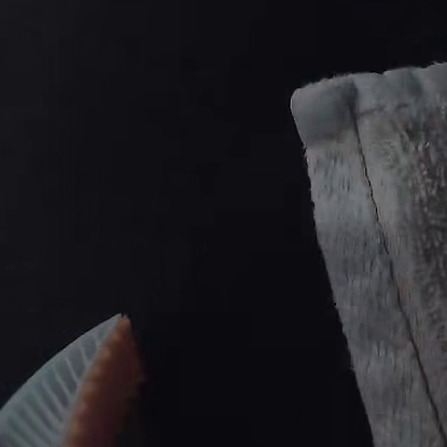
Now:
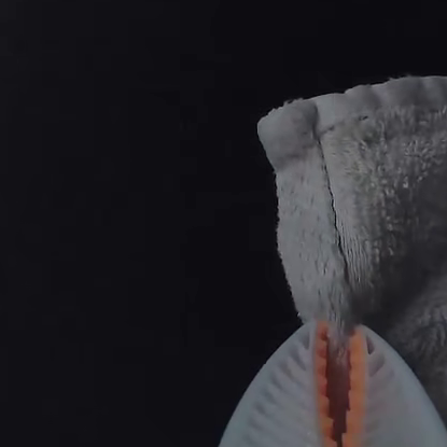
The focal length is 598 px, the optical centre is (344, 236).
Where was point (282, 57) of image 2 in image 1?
[405, 3]
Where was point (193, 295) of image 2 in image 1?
[262, 358]
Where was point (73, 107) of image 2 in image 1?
[99, 62]
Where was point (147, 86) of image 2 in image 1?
[205, 35]
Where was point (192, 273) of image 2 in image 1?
[262, 322]
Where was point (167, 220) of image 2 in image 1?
[226, 236]
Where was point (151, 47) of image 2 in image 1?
out of view
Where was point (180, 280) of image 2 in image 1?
[243, 333]
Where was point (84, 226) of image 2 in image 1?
[101, 239]
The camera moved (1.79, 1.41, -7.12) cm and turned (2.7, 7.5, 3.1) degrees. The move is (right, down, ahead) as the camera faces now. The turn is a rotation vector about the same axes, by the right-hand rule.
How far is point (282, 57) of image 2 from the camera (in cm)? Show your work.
Match in image 1: (405, 3)
Lens distortion: too large to triangulate
Depth by eye ≈ 22.8 cm
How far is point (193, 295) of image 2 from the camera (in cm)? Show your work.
Match in image 1: (262, 358)
Lens distortion: too large to triangulate
Depth by eye ≈ 19.3 cm
